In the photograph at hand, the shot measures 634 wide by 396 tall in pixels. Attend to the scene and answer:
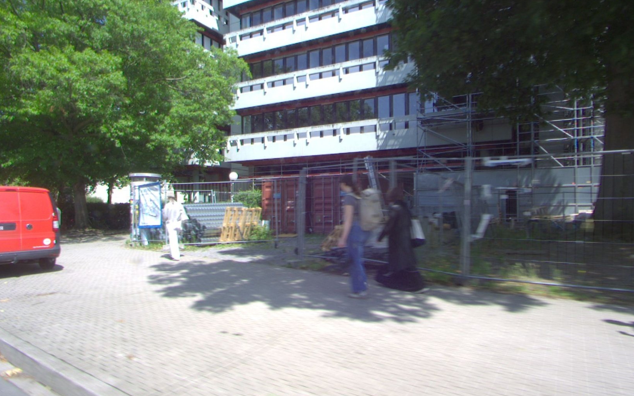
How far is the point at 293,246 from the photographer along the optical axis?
12.2 m

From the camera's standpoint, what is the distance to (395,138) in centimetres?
2762

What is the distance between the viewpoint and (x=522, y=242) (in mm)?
12036

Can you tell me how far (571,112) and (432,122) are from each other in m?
8.06

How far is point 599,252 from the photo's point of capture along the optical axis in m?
9.42

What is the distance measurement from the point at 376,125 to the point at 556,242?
18313 millimetres

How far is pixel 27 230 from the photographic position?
7936 millimetres

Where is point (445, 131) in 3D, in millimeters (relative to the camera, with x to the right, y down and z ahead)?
(8776, -4396, 25919)

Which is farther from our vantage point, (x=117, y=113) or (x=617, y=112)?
(x=117, y=113)

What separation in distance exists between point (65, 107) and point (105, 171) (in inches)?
177

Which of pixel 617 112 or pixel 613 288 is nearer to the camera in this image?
pixel 613 288

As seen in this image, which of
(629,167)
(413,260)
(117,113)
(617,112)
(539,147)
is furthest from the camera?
(539,147)

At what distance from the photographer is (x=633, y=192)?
1073 centimetres

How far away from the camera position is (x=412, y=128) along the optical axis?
28.1 m

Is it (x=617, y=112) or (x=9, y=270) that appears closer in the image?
(x=9, y=270)

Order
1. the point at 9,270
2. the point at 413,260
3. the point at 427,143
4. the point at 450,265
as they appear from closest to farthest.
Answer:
1. the point at 413,260
2. the point at 450,265
3. the point at 9,270
4. the point at 427,143

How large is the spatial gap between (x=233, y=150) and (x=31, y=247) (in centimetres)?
2756

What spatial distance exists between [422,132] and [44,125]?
2209 cm

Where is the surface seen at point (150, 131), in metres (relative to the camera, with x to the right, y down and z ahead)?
(-8.26, -3.18, 19.25)

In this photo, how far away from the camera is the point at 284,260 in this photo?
30.6 ft

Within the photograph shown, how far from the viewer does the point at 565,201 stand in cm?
2034

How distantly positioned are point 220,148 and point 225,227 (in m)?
22.3

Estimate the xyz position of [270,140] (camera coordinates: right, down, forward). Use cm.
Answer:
(-417, -495, 3442)
